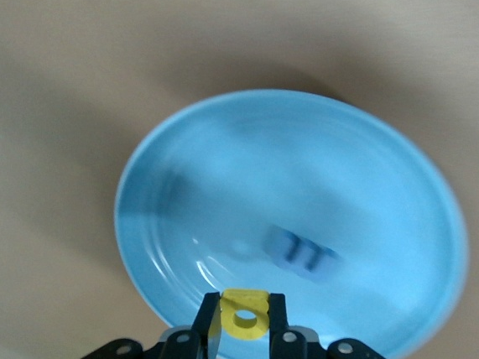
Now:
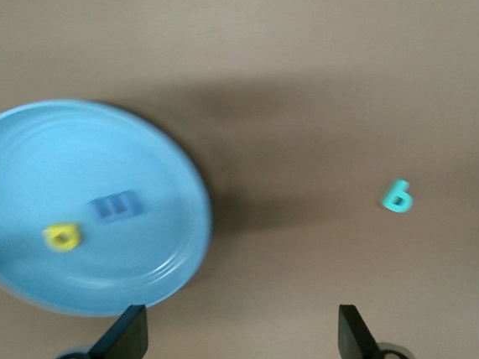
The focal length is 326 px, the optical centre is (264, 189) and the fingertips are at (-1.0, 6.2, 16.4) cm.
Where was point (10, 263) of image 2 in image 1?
[132, 213]
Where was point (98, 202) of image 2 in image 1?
[293, 240]
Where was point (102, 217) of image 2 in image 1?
[286, 259]
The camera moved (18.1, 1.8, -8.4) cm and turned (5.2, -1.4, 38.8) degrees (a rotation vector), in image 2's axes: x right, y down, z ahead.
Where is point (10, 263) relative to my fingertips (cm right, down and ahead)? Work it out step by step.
In image 1: (132, 213)
Lens distortion: small
Corrected for the turn = (132, 213) rotated by (-5.2, 1.4, -38.8) degrees = (192, 317)
Shift in x = 192 - 10 = 182 px
Pixels from centre = 192 - 264 = -72 px
Depth = (focal length * move right - pixels from centre * move ahead) / shift = (326 * 18.1 - (-72) * (-8.4)) / 182 = (5900.6 - 604.8) / 182 = 5295.8 / 182 = 29.1 cm
Right of the camera ≈ -22.9 cm
Down from the camera ≈ 6.8 cm
From the fingertips = (right, down, depth) - fingertips = (-22.9, 6.8, 29.1) - (-1.0, 6.2, 16.4) = (-21.9, 0.6, 12.7) cm
Is that point where the fingertips would close? no
